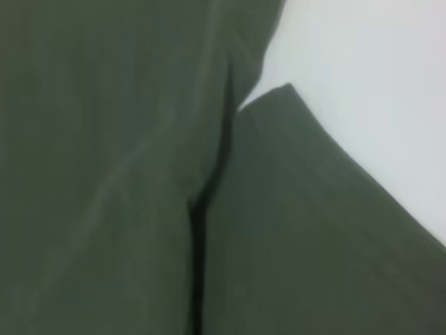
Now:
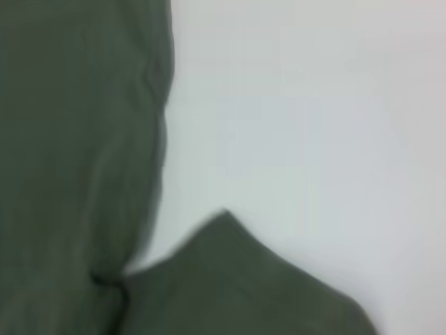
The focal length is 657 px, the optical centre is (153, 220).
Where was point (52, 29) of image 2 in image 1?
out of view
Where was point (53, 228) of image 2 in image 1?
[161, 99]
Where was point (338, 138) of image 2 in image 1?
out of view
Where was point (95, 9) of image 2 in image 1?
out of view
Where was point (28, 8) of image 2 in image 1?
out of view
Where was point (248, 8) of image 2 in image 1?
out of view
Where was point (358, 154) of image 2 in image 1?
out of view
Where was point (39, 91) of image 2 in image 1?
out of view
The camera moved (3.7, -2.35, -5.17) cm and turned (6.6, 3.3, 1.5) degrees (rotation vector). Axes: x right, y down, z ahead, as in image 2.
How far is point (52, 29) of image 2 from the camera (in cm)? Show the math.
In image 1: out of view, so can't triangulate
Estimated depth ≈ 42.2 cm
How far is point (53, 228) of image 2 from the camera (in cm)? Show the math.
In image 1: (161, 99)
Lens distortion: small
Without the rotation = (161, 99) rotated by (-6.6, -3.3, -1.5) degrees = (121, 176)
Shift in x = 121 − 53 = 68 px
Pixels from centre = 121 − 153 = -32 px
Depth = (focal length × move right − pixels from centre × move ahead) ÷ shift = (657 × 3.7 − (-32) × (-5.17)) ÷ 68 = (2430.9 − 165.44) ÷ 68 = 2265.46 ÷ 68 = 33.3 cm
